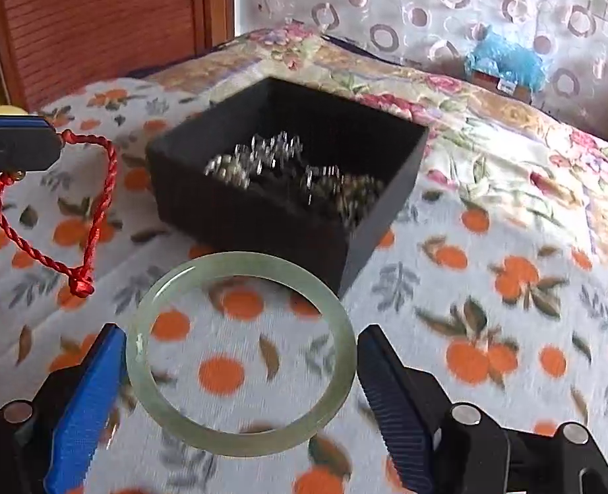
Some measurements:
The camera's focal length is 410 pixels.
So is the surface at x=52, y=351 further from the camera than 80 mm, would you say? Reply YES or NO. YES
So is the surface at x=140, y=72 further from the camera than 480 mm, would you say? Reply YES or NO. YES
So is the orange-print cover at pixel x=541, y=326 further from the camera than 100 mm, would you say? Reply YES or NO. YES
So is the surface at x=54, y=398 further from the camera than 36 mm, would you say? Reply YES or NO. YES
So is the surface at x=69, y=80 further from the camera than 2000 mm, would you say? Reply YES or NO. NO
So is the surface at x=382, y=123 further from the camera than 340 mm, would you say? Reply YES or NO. NO
